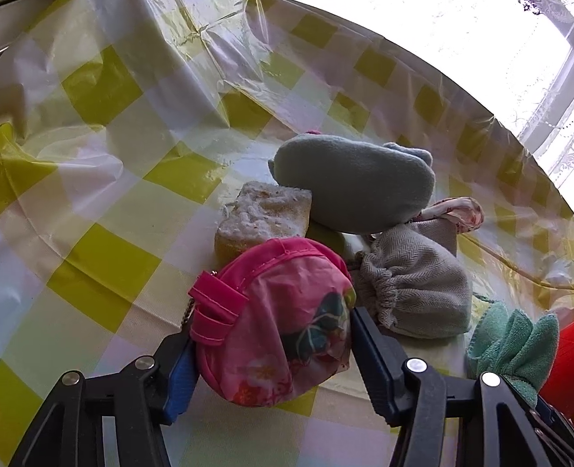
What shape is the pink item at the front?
It is a rounded, puffy bundle.
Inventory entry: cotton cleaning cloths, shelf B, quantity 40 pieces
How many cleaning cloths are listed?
40 pieces
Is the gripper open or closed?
The gripper is open, with its dark fingers spread apart.
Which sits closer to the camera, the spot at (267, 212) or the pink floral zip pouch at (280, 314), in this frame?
the pink floral zip pouch
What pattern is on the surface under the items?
It has a checked pattern with yellow-green squares.
